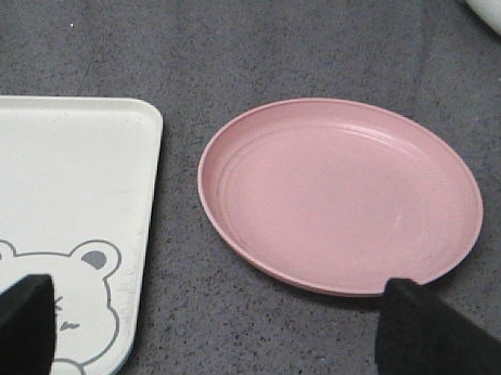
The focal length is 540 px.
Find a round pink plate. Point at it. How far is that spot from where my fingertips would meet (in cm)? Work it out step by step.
Where the fingertips would meet: at (222, 317), depth: about 12.0 cm
Round pink plate: at (342, 197), depth: about 40.6 cm
Ahead = object depth - fingertip depth = 40.6 - 12.0 = 28.6 cm
Right of the fingertips: about 9.0 cm
Down from the fingertips: about -1.9 cm
Total distance = sqrt(ahead^2 + right^2 + down^2) = sqrt(28.6^2 + 9.0^2 + (-1.9)^2) = 30.0 cm
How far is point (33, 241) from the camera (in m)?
0.38
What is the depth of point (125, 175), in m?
0.42
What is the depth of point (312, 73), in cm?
54.5
